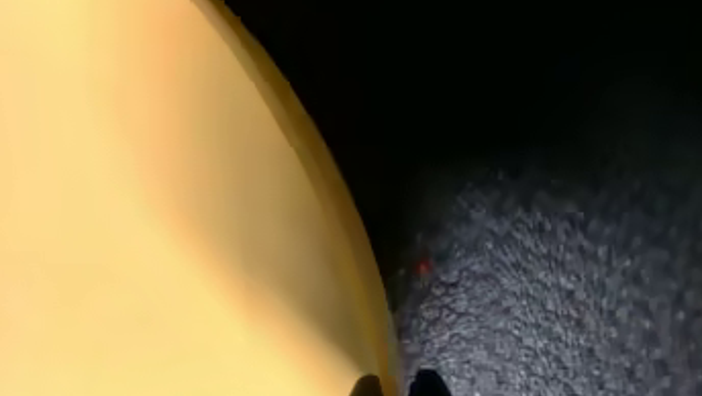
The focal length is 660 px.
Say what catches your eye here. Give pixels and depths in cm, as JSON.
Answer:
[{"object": "tray floor", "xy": [656, 127], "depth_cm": 11.3}, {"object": "plate", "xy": [41, 188], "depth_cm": 13.3}]

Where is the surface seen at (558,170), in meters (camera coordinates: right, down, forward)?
(0.038, -0.005, 0.119)

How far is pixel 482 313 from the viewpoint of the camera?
0.13 metres

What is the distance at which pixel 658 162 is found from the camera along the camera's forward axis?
0.11 m

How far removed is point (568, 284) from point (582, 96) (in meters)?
0.04

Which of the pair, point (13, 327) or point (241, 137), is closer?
point (241, 137)

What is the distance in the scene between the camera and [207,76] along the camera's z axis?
0.390 ft

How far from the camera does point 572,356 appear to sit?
0.13 m

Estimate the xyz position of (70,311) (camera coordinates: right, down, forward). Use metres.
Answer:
(-0.057, 0.023, 0.139)

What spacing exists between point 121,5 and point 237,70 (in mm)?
25

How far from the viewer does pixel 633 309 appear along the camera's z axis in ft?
0.40

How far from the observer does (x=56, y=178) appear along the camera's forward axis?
0.433ft

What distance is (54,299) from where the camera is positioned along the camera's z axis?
140mm

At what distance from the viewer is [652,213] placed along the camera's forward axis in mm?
117
